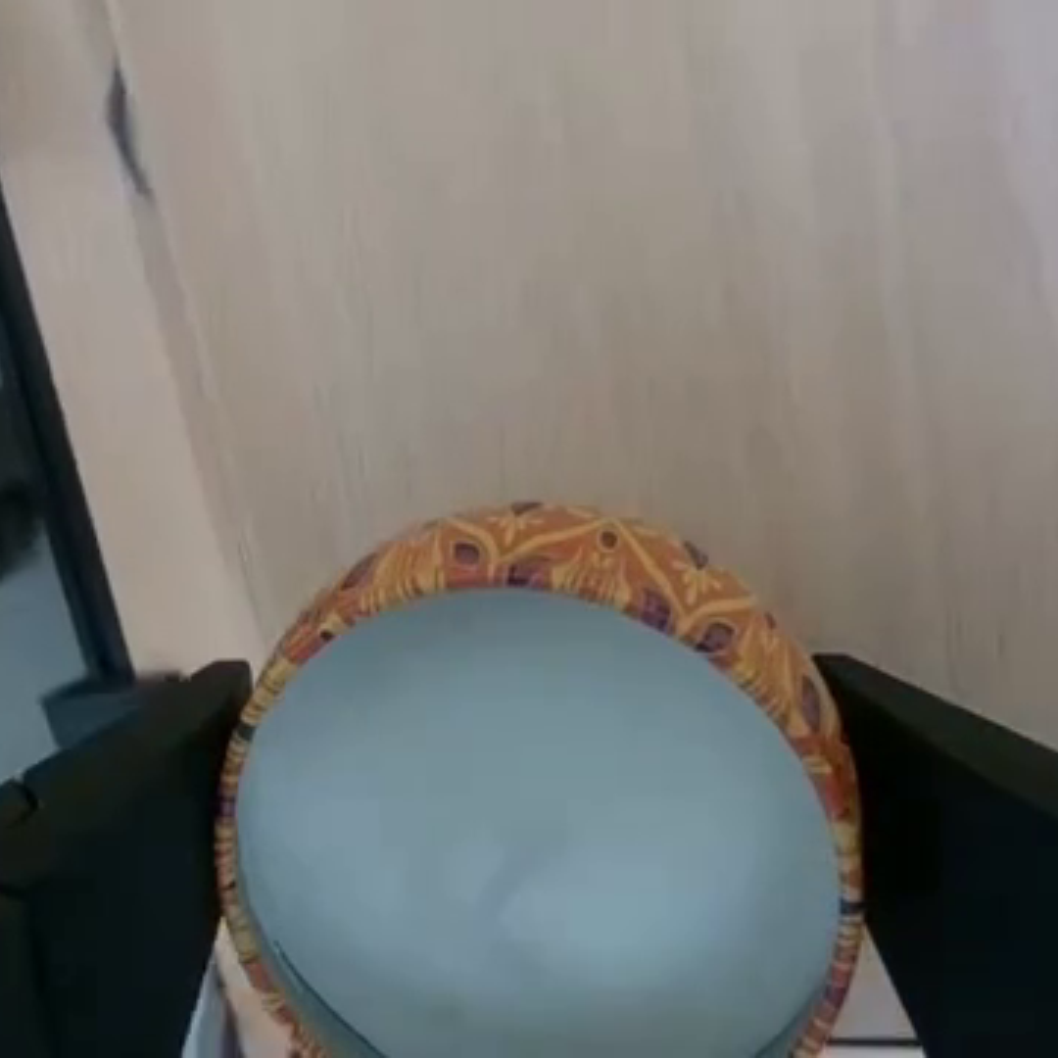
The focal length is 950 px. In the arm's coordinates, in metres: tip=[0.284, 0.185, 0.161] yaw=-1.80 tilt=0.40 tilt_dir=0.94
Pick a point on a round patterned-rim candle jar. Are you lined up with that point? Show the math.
Round patterned-rim candle jar: pixel (539, 871)
Where the gripper would land: (522, 695)
Gap right in the picture ≈ 0.007 m
Gap up in the picture ≈ -0.010 m
Picture right, in the arm's axes = (cos(yaw), sin(yaw)) = (cos(-1.80), sin(-1.80)) = (-0.227, -0.974)
Picture up, in the arm's axes = (-sin(yaw), cos(yaw)) = (0.974, -0.227)
Move = gap right * picture right + gap up * picture up = 0.007 * (-0.227, -0.974) + (-0.010) * (0.974, -0.227) = (-0.011, -0.005) m
New position = tip + move = (0.284, 0.185) + (-0.011, -0.005) = (0.273, 0.180) m
Length of the move = sqrt((-0.011)^2 + (-0.005)^2) = 0.012 m
Lined up (within 0.02 m)? 0.012 < 0.02, so yes
